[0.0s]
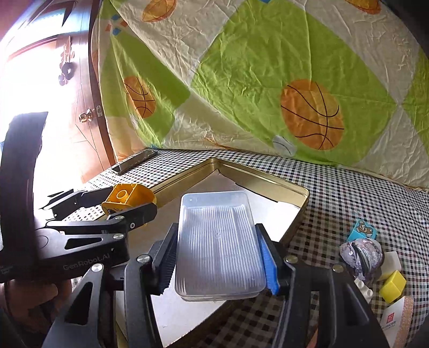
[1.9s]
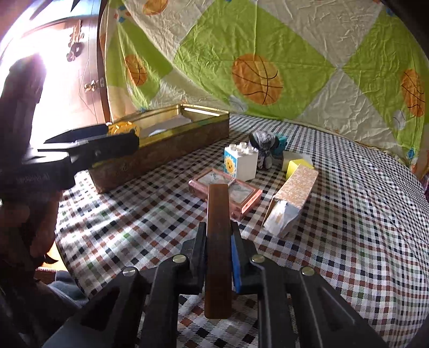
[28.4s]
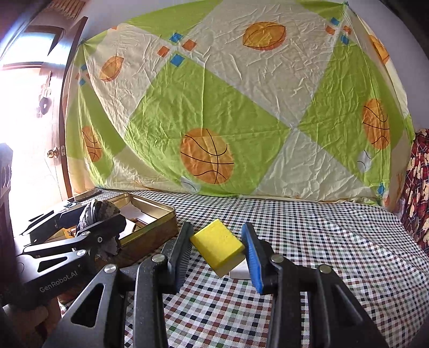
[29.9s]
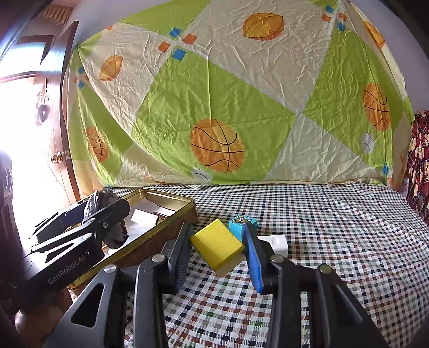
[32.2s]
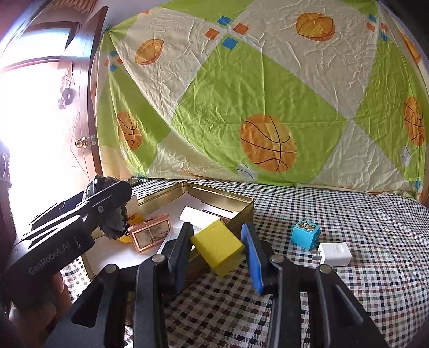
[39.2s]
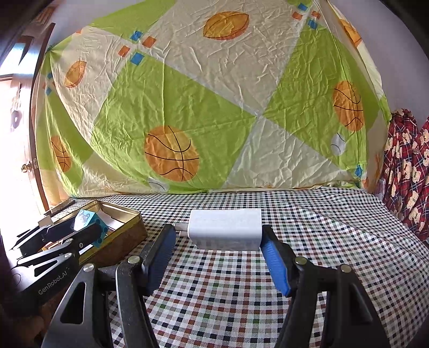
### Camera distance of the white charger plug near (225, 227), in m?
0.098

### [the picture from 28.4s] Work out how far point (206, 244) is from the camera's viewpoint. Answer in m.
0.098

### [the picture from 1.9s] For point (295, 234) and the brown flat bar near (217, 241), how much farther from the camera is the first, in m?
0.042

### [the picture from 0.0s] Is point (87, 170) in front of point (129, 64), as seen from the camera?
no

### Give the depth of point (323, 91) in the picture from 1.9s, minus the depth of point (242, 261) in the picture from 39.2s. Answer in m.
0.113

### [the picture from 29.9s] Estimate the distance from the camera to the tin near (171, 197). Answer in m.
0.368

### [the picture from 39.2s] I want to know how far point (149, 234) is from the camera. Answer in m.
0.303

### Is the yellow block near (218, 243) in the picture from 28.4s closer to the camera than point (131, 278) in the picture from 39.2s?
no

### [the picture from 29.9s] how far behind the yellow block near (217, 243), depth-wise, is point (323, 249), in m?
0.107

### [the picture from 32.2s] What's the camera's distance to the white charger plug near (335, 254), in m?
0.170

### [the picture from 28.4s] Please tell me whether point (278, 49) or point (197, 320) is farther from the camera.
point (278, 49)

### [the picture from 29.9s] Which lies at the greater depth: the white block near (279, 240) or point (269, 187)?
point (269, 187)

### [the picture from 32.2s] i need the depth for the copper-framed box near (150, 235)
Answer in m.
0.240

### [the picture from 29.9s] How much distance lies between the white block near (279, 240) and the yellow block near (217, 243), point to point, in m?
0.162

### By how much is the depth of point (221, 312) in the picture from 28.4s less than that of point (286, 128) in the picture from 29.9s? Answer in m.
0.252

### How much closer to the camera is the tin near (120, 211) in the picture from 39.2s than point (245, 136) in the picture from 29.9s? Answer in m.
0.113

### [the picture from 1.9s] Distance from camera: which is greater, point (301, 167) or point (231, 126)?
point (231, 126)

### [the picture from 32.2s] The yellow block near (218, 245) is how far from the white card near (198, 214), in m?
0.158

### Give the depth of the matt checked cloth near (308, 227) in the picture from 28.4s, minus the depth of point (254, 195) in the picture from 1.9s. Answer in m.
0.146

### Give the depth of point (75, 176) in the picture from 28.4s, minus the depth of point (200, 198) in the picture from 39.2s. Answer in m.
0.145

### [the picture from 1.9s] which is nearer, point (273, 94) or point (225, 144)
point (225, 144)

